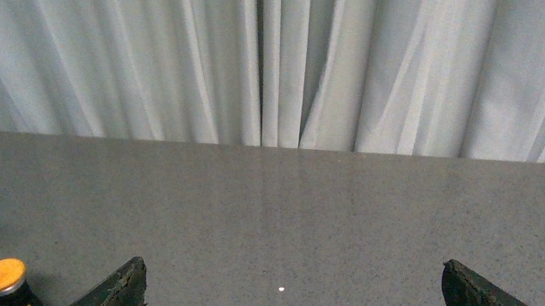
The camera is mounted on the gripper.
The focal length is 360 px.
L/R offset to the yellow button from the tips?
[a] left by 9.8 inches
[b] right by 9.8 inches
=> [a] left by 9.8 inches
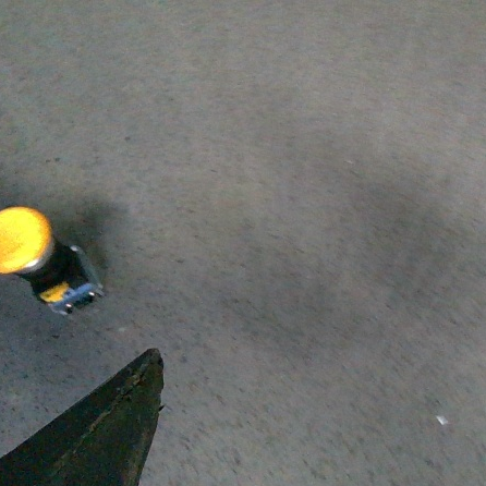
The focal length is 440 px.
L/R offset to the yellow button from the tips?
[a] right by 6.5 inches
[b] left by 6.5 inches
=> [b] left by 6.5 inches
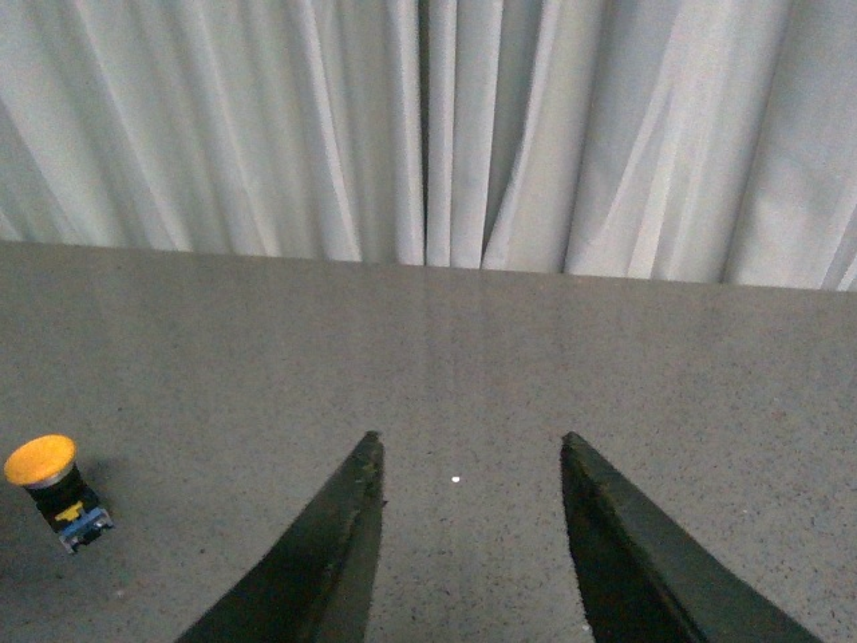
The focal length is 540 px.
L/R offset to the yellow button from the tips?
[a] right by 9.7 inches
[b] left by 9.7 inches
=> [b] left by 9.7 inches
